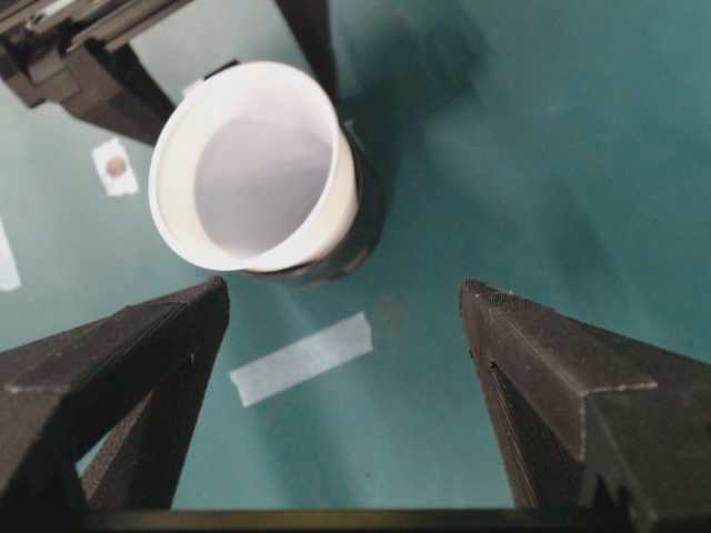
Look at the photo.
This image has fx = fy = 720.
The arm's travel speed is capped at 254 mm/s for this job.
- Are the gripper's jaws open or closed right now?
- The gripper is open, with a wide gap between its two dark fingers.
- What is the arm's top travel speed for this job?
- The arm's top travel speed is 254 mm/s.
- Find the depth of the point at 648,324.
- 31.3 centimeters
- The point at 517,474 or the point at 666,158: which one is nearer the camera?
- The point at 517,474
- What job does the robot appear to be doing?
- It seems to be working with the white-rimmed round container, perhaps about to grasp it or place something in it, though the photo alone doesn't make this certain.
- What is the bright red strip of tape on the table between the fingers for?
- The strip of tape there is whitish, not bright red, and the photo doesn't show what it is for.
